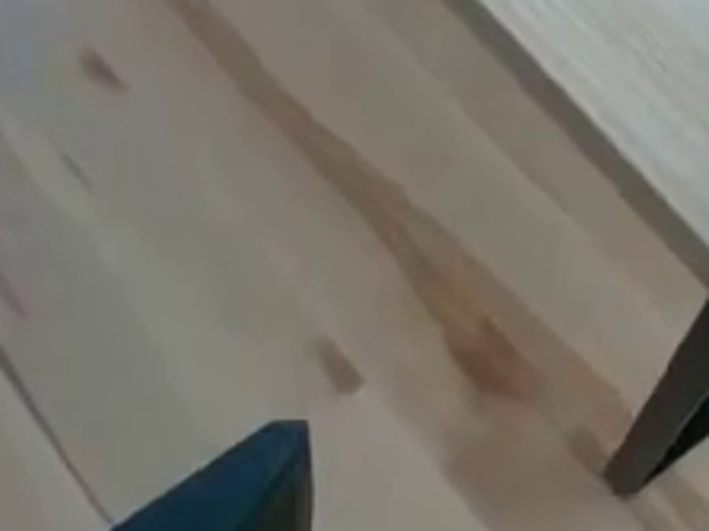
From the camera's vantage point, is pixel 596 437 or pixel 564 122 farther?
pixel 596 437

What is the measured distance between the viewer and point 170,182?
1.184 feet

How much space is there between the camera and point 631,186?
0.191 meters

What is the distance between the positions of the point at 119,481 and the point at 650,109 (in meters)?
0.202

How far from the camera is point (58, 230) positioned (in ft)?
1.169

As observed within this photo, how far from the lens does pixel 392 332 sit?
33.2cm

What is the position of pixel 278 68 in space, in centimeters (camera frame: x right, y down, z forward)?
(-2.6, -7.0, 37.8)

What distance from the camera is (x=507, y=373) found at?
1.062 ft

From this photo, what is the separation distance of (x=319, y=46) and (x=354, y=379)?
5.04 inches

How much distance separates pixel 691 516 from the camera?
0.300 meters

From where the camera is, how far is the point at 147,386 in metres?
0.330

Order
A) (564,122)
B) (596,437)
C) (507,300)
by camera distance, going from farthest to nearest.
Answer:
1. (507,300)
2. (596,437)
3. (564,122)

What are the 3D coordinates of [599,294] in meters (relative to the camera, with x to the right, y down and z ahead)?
(0.081, 0.009, 0.332)

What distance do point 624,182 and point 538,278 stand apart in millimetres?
145

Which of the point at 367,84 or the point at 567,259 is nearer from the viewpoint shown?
the point at 567,259

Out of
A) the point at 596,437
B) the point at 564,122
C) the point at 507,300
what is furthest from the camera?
the point at 507,300

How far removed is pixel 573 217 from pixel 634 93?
15.3 cm

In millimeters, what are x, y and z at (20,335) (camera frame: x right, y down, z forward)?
(-105, 23, 341)

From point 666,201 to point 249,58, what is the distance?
8.90 inches

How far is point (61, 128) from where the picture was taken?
37.3cm

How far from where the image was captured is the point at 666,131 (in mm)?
190

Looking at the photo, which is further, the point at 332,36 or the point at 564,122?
the point at 332,36

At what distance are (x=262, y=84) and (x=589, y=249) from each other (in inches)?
5.13
